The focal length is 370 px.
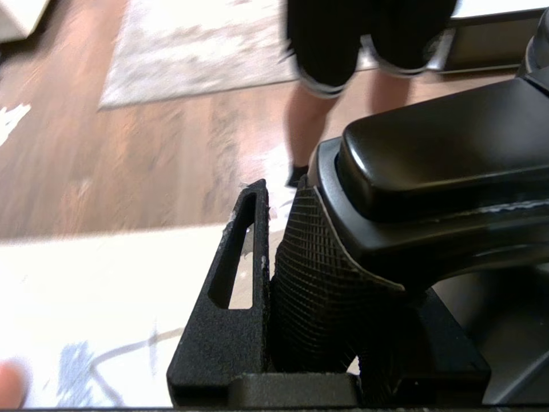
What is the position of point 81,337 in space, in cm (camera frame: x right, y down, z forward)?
(-20.6, 14.0, 38.4)

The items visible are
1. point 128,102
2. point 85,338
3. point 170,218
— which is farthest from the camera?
point 128,102

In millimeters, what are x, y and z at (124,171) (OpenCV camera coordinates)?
(-661, -151, 1600)

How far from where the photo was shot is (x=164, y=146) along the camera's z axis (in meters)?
1.656

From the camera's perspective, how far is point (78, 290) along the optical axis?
0.413m

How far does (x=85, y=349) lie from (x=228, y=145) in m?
1.298

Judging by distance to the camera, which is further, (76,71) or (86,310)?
(76,71)

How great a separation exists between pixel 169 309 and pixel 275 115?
1.378m

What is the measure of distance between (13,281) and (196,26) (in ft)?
6.671

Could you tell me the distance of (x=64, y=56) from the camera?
215.5 centimetres

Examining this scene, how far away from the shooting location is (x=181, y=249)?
426 mm

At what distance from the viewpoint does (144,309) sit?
1.291ft

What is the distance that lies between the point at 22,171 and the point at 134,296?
1680 mm

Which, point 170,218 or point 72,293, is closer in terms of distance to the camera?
point 72,293

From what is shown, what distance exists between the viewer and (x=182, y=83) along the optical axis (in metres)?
1.879

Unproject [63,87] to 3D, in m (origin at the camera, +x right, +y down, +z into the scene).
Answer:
(-1.168, -0.653, 1.998)

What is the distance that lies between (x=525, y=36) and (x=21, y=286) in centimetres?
174.4

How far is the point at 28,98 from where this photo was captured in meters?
1.995

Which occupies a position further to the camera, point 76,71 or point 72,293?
point 76,71

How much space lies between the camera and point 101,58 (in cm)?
209.5

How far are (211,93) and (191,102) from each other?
0.108 metres

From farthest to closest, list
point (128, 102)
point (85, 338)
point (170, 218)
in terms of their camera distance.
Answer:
1. point (128, 102)
2. point (170, 218)
3. point (85, 338)

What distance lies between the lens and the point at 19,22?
2.079m
